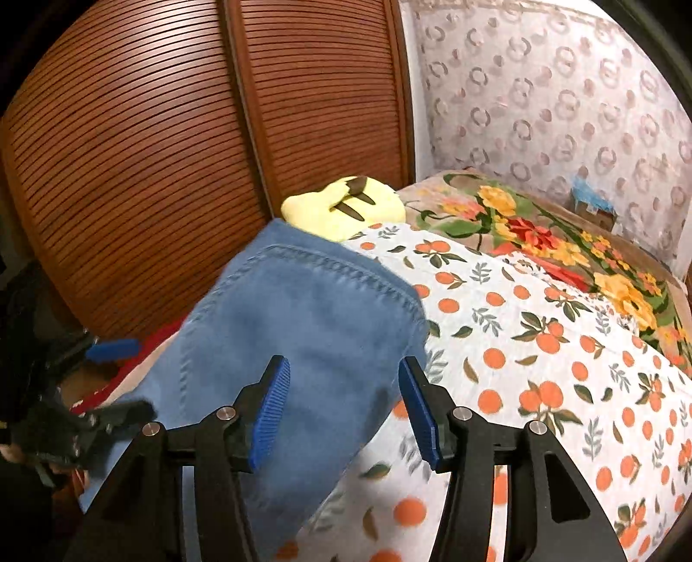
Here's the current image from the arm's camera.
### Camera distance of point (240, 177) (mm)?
690

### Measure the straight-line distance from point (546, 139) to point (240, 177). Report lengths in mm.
1747

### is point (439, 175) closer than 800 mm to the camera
No.

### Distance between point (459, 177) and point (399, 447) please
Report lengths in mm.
1213

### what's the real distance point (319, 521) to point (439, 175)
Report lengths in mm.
1302

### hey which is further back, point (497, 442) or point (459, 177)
point (459, 177)

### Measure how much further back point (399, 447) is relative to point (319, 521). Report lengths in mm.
33

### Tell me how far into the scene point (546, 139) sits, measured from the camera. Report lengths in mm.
1131

